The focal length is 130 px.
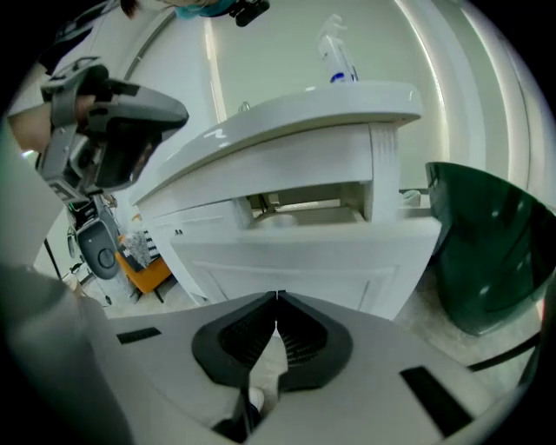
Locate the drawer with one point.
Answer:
(304, 228)

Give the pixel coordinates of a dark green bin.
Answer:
(486, 252)

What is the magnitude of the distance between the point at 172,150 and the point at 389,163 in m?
1.382

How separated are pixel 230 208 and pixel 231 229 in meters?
0.060

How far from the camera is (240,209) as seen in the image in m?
0.314

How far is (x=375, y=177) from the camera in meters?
0.175

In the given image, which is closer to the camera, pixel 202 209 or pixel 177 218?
pixel 202 209

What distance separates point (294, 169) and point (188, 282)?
0.794 meters

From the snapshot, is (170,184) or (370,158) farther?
(170,184)

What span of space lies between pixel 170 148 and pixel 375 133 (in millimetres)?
1374

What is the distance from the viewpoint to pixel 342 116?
13.5cm

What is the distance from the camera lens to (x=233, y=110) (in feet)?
2.340

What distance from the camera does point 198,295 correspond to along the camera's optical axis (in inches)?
27.24

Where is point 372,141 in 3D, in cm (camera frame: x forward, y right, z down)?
(15.3, 14.5, -13.0)

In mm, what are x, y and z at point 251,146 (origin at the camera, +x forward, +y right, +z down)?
(217, -49, -147)

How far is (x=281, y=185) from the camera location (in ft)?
0.779

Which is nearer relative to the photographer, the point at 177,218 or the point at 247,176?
the point at 247,176

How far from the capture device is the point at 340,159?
184mm

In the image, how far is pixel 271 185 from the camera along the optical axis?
0.244 m
